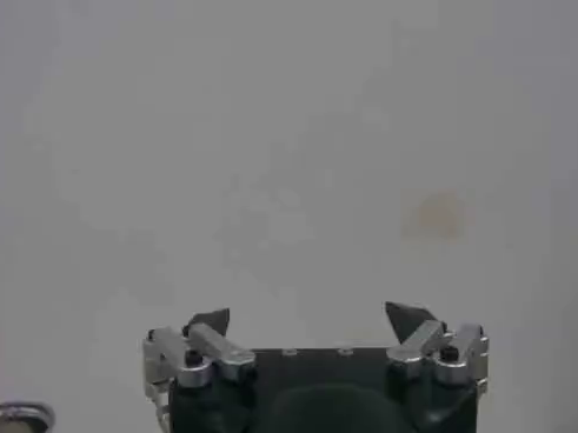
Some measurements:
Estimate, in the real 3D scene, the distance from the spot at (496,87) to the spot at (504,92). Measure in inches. 0.5 in.
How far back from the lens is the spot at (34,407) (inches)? 14.4 in.
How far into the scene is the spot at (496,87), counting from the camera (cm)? 55.8 cm.
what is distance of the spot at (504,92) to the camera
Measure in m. 0.557 m.
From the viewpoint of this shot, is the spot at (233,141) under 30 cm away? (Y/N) N.
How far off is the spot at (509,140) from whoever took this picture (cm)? 55.9 cm.
